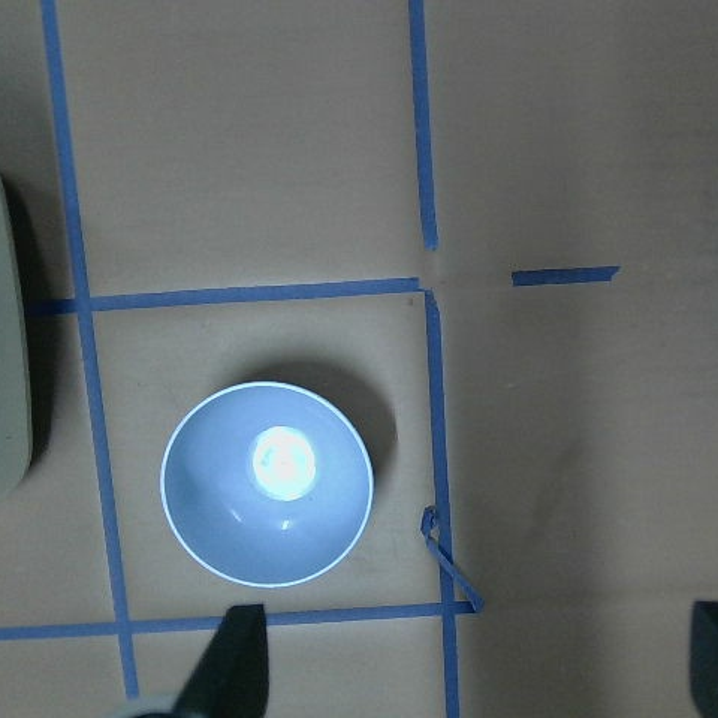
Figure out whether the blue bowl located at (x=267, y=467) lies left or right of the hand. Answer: Left
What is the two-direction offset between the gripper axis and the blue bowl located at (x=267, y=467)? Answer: Left by 5.1 inches; down by 2.1 inches
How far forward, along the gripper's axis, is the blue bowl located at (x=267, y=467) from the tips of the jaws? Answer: 12.7 inches
